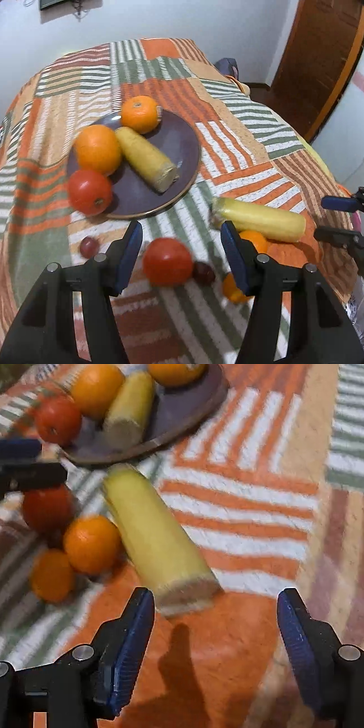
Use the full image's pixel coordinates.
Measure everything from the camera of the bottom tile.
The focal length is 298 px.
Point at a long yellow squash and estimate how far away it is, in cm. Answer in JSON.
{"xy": [157, 536], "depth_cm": 15.9}
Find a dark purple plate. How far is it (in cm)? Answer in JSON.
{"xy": [195, 399], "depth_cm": 28.0}
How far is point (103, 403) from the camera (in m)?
0.272
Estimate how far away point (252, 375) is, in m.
0.296
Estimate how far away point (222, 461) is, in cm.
22.3
